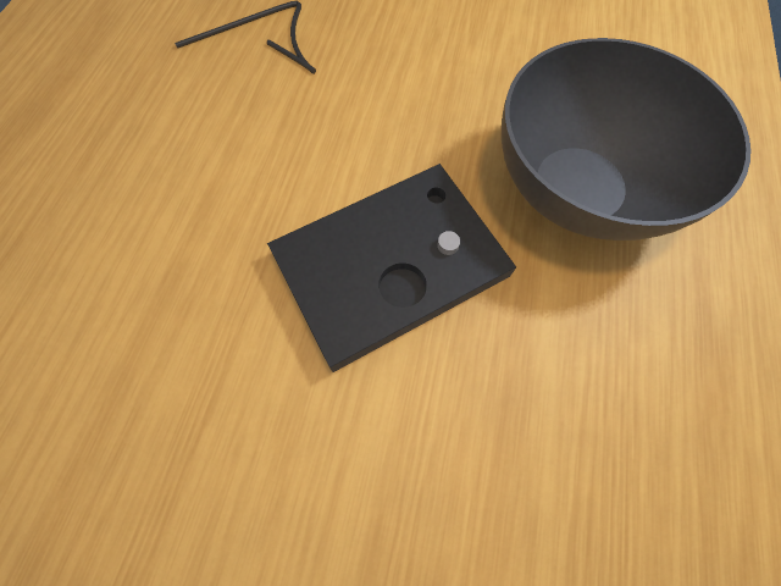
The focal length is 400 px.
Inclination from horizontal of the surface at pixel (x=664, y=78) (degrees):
79
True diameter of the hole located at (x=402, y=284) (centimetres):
3.5
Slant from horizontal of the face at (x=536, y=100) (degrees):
60
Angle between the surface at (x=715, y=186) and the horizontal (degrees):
75
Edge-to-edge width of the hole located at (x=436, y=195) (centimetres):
1.5
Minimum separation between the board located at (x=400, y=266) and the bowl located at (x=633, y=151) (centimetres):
3.4
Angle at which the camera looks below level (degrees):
68
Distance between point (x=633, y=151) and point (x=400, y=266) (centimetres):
22.5
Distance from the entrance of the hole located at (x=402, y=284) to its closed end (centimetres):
1.0
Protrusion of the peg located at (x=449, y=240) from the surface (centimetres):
0.7
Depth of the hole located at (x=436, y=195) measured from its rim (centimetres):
1.1
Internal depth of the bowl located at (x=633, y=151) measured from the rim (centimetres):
6.8
